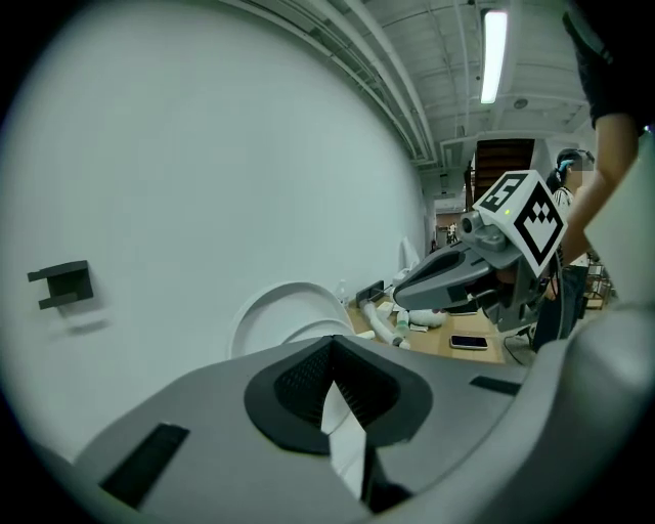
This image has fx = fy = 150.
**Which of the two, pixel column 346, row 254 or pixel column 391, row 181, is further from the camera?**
pixel column 391, row 181

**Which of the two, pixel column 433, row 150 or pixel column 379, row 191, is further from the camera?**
pixel column 433, row 150

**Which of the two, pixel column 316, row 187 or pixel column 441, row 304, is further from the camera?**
pixel column 316, row 187

